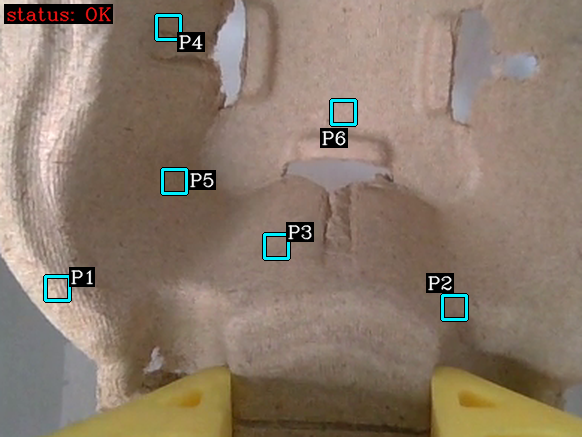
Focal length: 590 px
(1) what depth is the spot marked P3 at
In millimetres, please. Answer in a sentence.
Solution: From where the picture was taken, the spot marked P3 is about 95 mm away.
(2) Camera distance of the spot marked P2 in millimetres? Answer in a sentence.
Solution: In camera coordinates, the spot marked P2 has a depth of 91 mm.
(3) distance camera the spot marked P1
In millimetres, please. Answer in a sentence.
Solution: From the lens, the spot marked P1 is about 88 mm away.
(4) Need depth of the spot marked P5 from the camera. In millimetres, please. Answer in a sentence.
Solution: Looking through the camera, the spot marked P5 is about 99 mm away.
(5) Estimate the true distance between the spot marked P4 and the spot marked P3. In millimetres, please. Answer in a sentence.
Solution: The spot marked P4 and the spot marked P3 sit about 39 mm from each other.
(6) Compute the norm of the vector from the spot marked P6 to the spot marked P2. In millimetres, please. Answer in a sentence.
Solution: The Euclidean distance from the spot marked P6 to the spot marked P2 measures 37 mm.
